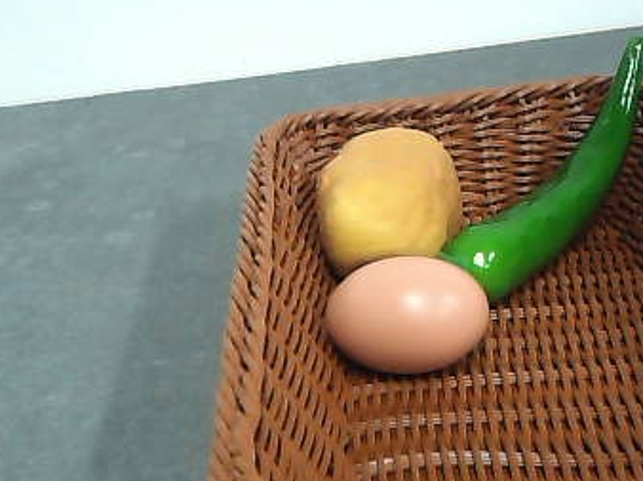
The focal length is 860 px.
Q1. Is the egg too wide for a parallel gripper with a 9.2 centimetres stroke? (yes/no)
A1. No

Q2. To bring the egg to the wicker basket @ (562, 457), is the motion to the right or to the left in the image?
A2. Right

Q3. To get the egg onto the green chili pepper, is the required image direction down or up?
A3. Up

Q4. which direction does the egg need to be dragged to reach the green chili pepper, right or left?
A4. Right

